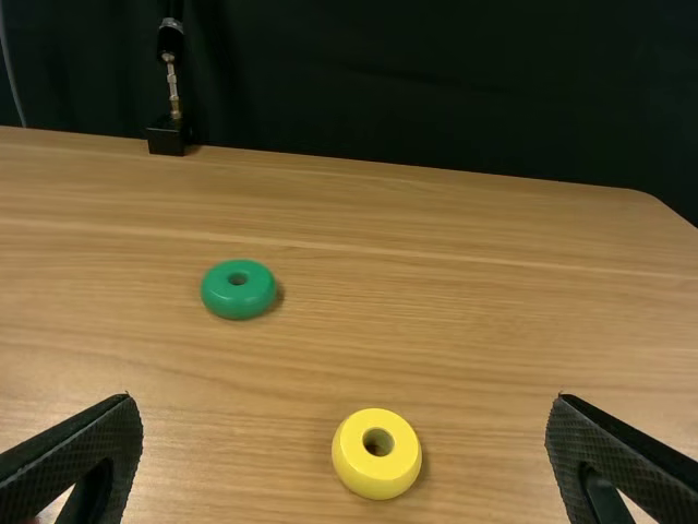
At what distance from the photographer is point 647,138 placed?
26.06 inches

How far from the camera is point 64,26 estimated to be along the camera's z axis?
2.063 feet

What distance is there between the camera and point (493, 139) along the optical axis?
0.683m

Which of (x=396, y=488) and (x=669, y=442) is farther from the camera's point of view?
(x=669, y=442)

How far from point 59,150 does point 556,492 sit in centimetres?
63.3

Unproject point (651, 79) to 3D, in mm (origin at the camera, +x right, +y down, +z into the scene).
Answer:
(457, -273, 618)

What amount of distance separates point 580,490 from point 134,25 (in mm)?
757

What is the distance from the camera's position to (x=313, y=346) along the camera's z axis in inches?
12.09

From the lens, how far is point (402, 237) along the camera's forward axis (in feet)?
1.456

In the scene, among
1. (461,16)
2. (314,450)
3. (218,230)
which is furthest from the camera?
(461,16)

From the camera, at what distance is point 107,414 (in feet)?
0.273

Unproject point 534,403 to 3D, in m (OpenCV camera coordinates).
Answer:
(0.130, 0.094, 0.284)

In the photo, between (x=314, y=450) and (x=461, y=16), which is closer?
(x=314, y=450)

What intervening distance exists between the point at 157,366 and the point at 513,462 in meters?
0.231

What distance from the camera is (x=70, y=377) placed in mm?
265

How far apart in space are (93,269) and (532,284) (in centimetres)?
39.1

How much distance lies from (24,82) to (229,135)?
1.097ft

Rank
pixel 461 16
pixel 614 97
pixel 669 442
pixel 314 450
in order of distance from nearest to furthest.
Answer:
pixel 314 450 → pixel 669 442 → pixel 461 16 → pixel 614 97

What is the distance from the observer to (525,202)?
1.780 ft

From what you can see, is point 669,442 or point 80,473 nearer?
point 80,473

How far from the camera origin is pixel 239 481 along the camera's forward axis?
0.732 feet

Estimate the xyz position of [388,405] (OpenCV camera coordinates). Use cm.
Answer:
(3.0, 9.1, 27.2)

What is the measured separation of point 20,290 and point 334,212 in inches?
11.54
